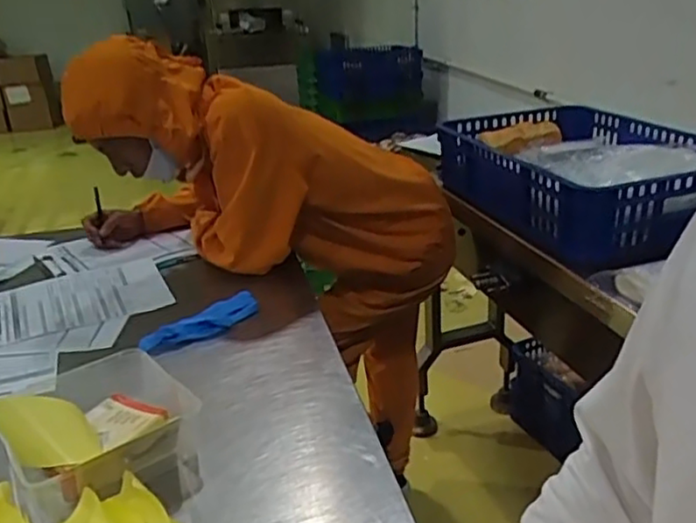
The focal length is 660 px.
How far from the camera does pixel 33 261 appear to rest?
131.4cm

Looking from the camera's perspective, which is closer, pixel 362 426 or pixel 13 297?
pixel 362 426

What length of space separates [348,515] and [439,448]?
1395mm

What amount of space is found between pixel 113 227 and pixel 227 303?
1.298 feet

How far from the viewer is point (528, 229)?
1139 mm

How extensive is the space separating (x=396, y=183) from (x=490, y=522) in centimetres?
109.8

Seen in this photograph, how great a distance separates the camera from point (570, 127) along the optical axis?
1.47 m

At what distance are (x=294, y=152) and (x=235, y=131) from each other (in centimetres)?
13.5

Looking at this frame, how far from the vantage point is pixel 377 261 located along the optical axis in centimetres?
130.1

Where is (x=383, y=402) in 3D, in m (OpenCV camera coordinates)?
(0.091, 0.365, 1.694)

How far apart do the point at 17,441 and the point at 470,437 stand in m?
1.54

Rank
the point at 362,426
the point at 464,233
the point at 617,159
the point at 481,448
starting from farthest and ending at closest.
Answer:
1. the point at 481,448
2. the point at 464,233
3. the point at 617,159
4. the point at 362,426

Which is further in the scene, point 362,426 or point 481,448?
point 481,448

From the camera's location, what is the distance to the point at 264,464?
2.429 ft

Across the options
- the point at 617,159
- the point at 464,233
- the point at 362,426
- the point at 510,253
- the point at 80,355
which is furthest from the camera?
the point at 464,233

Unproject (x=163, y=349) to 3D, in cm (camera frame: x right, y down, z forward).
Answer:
(-27.1, 13.0, 97.8)

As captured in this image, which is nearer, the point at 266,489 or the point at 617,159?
the point at 266,489

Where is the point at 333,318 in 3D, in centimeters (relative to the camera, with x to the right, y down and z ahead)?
(-3.0, 11.6, 134.4)

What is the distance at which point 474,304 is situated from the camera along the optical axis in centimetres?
275.0

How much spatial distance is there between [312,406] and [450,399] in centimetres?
129.9

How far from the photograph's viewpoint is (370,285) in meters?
1.37

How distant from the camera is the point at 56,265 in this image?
4.266 feet

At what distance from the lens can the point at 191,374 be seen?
0.90m
